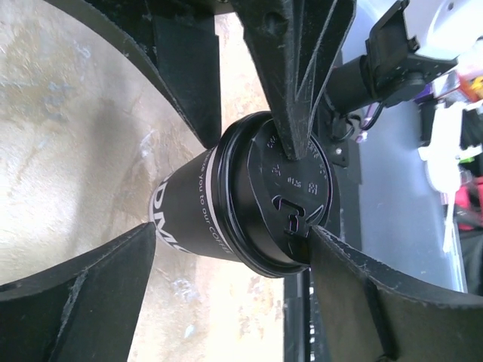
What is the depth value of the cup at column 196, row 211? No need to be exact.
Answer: The camera is separated from the cup at column 196, row 211 by 6 in.
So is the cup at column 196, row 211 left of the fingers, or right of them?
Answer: Relative to the gripper, the cup at column 196, row 211 is on the left.
